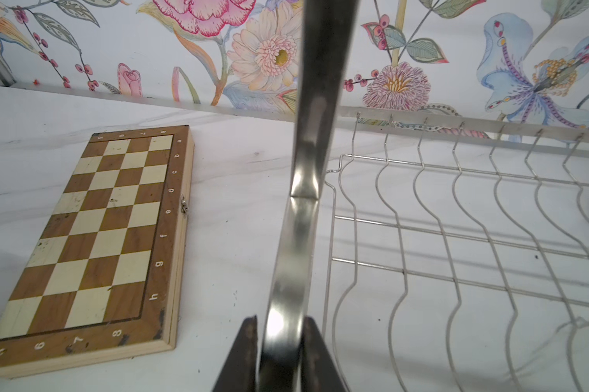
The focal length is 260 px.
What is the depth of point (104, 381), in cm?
19.1
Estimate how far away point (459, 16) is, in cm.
32.0
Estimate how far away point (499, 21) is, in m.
0.317
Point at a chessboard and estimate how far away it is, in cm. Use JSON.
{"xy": [91, 308], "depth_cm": 19.4}
